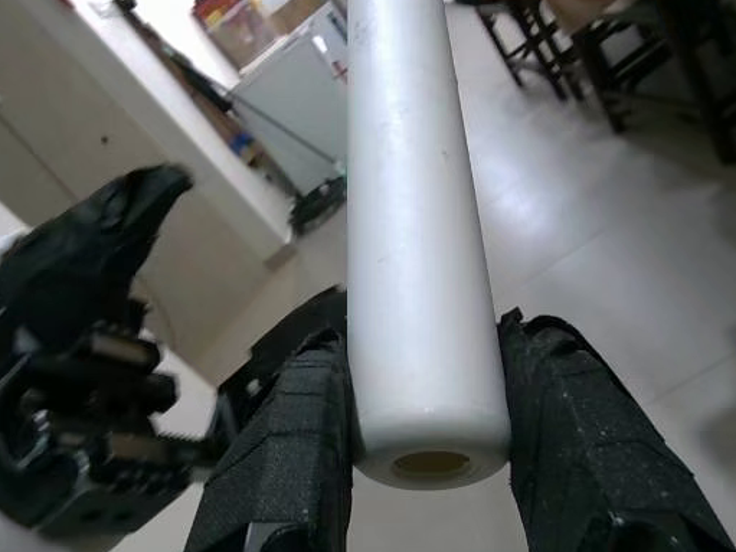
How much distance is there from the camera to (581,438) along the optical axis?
0.215 feet

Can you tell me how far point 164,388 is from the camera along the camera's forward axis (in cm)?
19.3

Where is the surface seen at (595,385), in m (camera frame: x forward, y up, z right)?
(0.074, -0.014, 0.029)

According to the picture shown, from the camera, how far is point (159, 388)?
0.189m

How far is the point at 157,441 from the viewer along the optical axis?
17.3 cm

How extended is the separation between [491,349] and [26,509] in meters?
0.136

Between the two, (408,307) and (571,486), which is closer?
(571,486)

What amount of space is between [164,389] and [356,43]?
12.5 centimetres

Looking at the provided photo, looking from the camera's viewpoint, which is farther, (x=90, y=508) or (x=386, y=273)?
(x=90, y=508)

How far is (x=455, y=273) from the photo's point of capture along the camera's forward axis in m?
0.098

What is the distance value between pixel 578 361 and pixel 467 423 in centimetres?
1.8

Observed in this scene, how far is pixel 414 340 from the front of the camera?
0.090m

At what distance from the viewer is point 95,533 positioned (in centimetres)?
16.6

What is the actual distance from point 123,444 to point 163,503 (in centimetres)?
2.6

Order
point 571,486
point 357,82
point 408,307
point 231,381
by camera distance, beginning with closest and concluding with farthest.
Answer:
point 571,486, point 408,307, point 357,82, point 231,381

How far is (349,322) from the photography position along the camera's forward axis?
0.337 feet

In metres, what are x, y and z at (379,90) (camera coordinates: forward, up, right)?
(0.122, 0.039, 0.002)

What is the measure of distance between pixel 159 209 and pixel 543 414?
9.5 centimetres

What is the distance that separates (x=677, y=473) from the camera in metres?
0.063

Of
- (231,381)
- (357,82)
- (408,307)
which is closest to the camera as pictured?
(408,307)

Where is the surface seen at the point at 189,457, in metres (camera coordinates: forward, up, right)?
(0.181, -0.057, -0.055)

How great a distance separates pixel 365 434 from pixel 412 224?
3.7 cm
